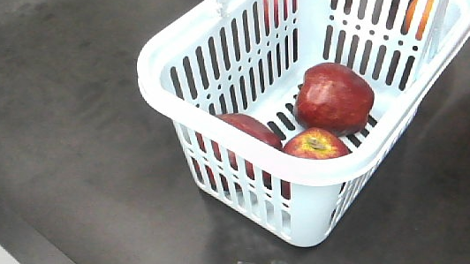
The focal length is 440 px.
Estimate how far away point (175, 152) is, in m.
0.477
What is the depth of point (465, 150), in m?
0.476
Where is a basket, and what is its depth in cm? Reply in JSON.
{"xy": [185, 80], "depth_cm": 37.4}
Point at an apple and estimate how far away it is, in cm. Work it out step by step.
Location: (335, 98)
Opposite edges: (300, 88), (368, 111)
Size in the image = √((368 − 300)² + (111 − 88)²) = 72 px
True size ≈ 7.0 cm
Distance from the camera = focal length × true size / size in the image = 440 × 7.0 / 72 = 42.8 cm
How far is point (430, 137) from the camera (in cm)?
48.9
